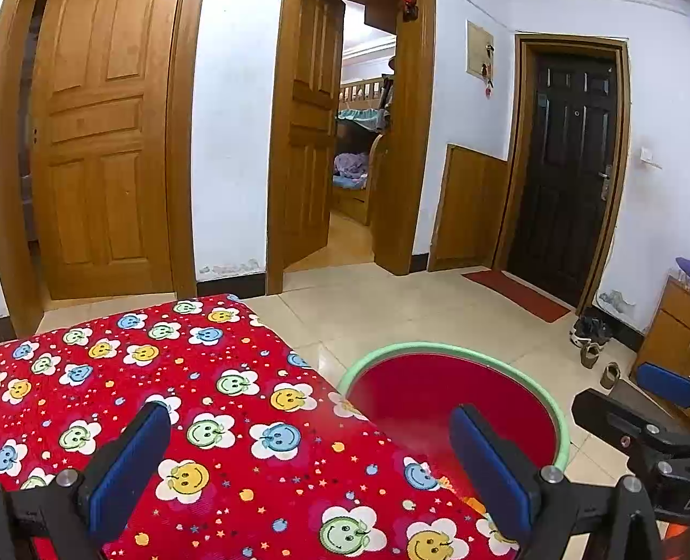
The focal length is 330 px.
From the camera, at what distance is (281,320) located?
4.786ft

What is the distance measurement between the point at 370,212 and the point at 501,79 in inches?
69.92

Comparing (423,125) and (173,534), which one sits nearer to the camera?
(173,534)

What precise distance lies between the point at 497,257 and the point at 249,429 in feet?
8.78

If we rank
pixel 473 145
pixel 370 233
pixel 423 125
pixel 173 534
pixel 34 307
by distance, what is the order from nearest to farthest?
pixel 173 534 < pixel 34 307 < pixel 423 125 < pixel 473 145 < pixel 370 233

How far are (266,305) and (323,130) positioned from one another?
127.5 cm

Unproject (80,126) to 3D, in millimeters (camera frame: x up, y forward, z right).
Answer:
(792, 1093, -1238)

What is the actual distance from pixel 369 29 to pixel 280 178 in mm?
4195

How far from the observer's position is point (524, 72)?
6.389 feet

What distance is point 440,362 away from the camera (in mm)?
395

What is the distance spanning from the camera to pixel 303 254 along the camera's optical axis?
2.23 m

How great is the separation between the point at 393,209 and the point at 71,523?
7.213 feet

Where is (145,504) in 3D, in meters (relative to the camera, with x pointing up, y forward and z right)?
(-0.136, 0.140, -0.120)

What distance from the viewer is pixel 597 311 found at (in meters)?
1.78

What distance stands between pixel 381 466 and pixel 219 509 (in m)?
0.11

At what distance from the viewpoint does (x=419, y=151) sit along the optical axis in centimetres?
186.8

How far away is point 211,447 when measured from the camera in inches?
7.75

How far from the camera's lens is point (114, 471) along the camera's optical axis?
0.187ft

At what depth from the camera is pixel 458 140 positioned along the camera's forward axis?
1.99 meters

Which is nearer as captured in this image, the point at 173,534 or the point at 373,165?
the point at 173,534

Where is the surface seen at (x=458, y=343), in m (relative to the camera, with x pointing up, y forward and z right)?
(-0.283, 1.442, 0.525)

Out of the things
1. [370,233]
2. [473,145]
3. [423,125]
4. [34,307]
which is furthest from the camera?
[370,233]

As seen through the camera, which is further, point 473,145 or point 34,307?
point 473,145
